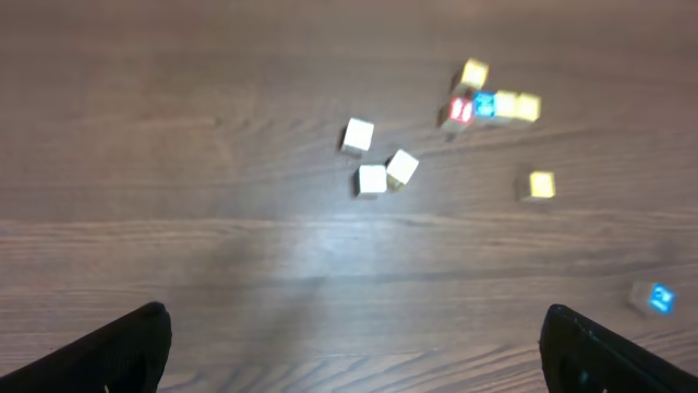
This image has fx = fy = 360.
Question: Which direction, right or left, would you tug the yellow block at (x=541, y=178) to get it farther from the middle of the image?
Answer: right

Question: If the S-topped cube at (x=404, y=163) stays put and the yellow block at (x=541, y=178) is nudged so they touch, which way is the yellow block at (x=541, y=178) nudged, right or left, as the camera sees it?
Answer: left

